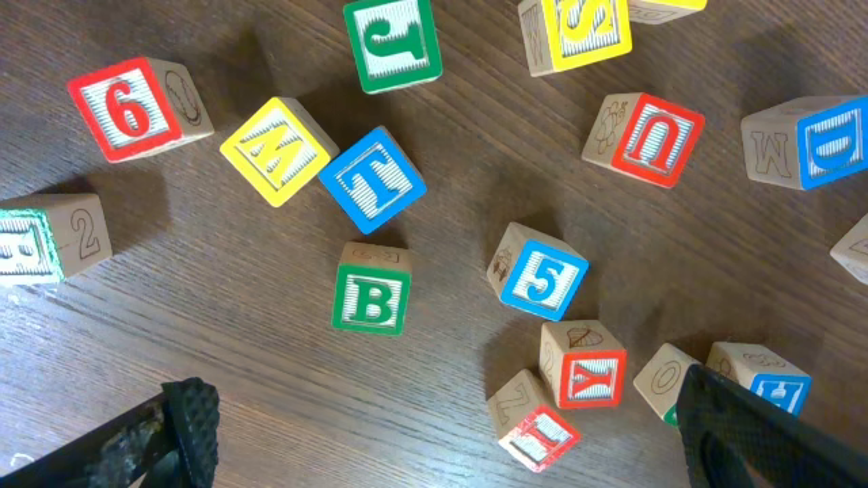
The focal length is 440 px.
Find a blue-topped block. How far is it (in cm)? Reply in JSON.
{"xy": [372, 180], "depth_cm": 16.8}
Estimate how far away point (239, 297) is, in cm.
21.1
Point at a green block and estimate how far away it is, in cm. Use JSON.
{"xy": [389, 25], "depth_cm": 15.3}
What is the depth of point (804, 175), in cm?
18.0
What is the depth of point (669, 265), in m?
0.221
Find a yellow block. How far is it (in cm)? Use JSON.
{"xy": [273, 149], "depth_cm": 16.3}
